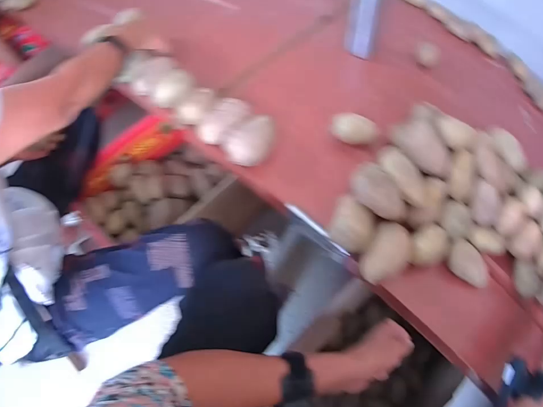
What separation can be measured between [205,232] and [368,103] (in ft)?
1.224

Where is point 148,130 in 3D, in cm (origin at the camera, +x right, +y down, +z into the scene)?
(-28.8, -17.7, 79.0)

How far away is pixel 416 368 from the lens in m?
0.678

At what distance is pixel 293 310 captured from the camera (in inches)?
32.47

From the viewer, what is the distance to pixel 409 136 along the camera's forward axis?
47.5 cm

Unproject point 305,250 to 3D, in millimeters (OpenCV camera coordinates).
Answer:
(90, 121, 899)

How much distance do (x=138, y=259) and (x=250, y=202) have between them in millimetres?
319

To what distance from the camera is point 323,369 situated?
342 millimetres

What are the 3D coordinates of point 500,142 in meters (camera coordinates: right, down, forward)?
(0.362, -0.094, 0.455)

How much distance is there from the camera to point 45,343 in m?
0.462

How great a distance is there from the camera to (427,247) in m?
0.451

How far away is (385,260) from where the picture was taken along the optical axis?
1.420ft

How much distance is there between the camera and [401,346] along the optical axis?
1.284ft

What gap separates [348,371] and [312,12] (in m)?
0.765

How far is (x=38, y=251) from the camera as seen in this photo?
458 mm
